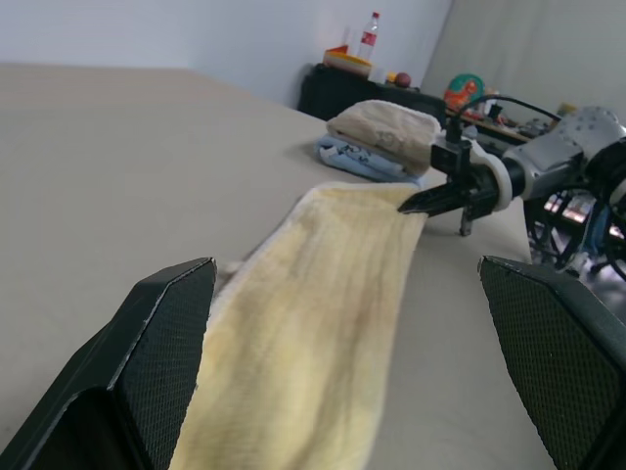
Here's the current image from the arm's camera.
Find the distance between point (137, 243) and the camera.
In camera coordinates, point (137, 243) has a depth of 26.8 centimeters.
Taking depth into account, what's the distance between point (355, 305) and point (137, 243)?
A string stretched from point (355, 305) to point (137, 243) would measure 15.7 centimeters.
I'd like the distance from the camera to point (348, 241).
From the lens, point (348, 241) is about 33.2 centimeters away.
